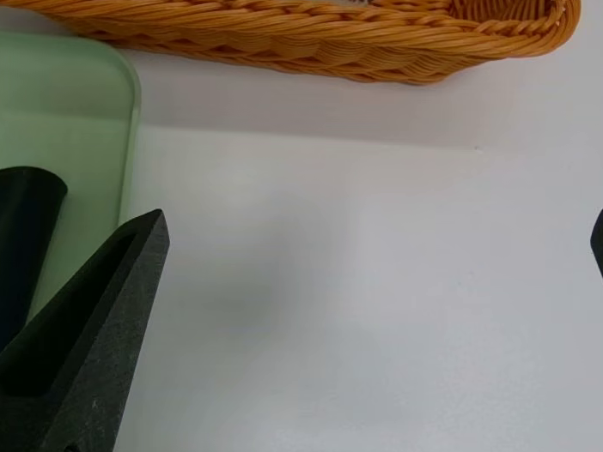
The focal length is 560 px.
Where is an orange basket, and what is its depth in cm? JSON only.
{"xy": [476, 4], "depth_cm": 32.7}
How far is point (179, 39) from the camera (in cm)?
30.3
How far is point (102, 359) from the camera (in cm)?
8.7
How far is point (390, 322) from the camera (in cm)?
29.9
